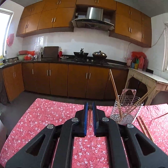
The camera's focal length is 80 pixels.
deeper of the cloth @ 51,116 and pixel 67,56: pixel 67,56
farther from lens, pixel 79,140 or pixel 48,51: pixel 48,51
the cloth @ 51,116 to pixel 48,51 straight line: 6.0 feet
